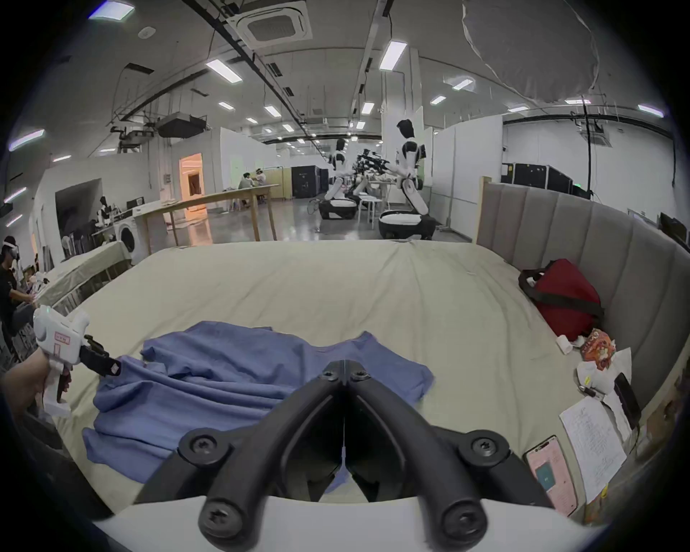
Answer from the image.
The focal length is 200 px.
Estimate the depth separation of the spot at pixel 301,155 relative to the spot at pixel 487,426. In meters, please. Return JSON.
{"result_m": 6.87}
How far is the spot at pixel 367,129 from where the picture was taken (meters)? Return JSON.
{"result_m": 6.76}
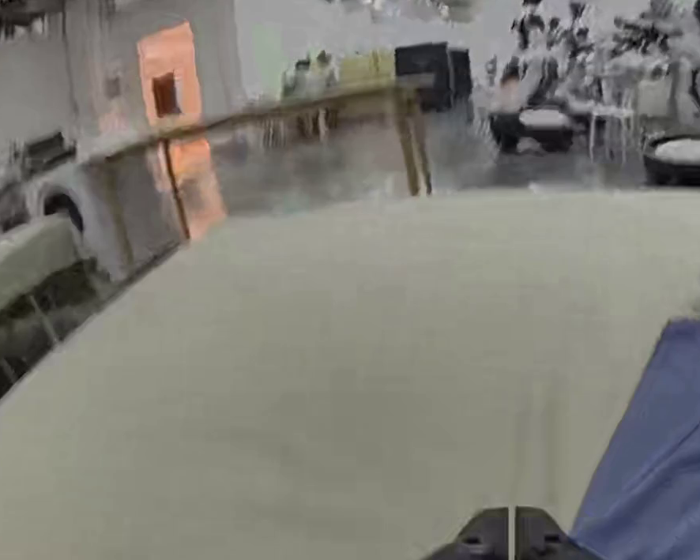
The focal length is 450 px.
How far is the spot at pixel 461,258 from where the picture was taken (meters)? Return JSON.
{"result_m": 0.69}
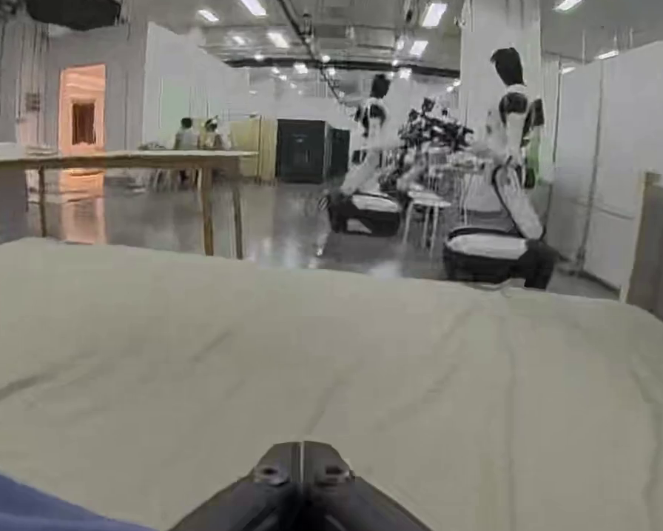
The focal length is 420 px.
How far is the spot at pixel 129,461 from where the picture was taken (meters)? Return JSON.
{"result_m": 0.37}
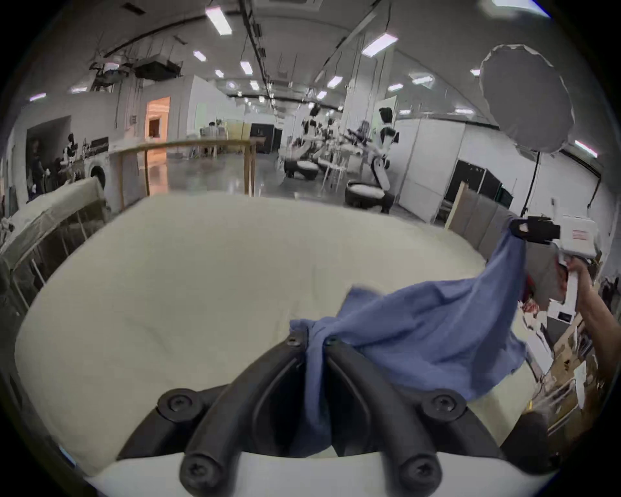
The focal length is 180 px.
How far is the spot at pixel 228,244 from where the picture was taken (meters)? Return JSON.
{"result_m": 0.51}
